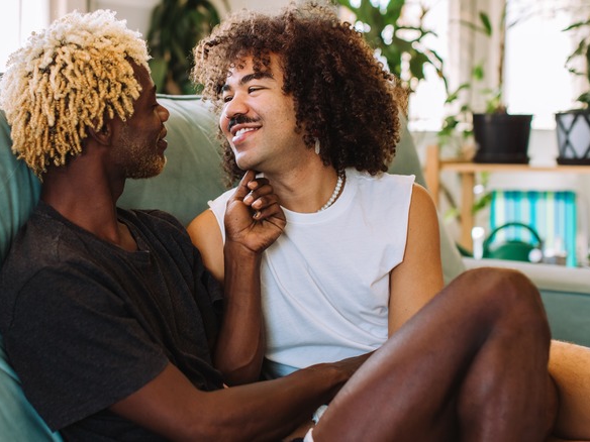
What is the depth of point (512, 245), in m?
3.58
